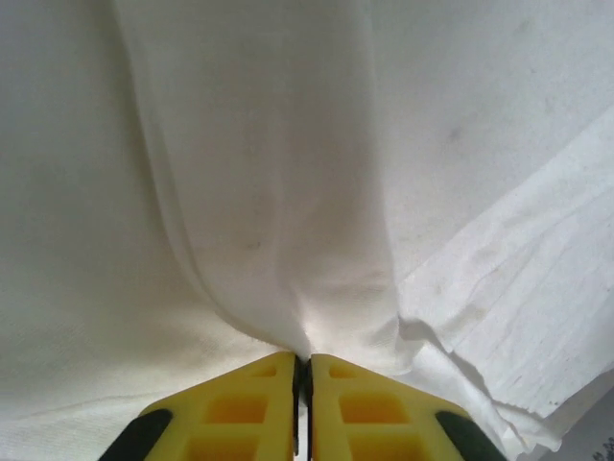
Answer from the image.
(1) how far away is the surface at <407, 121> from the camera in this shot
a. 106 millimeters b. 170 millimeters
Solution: a
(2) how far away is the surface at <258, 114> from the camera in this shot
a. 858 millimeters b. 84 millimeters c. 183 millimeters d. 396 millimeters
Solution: b
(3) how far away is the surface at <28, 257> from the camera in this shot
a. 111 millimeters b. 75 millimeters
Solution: b
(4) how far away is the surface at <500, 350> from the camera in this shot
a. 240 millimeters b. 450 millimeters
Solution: a
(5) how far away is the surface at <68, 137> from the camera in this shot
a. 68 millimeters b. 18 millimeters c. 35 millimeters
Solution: a
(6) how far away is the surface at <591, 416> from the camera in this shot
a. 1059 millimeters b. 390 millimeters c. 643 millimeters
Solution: c
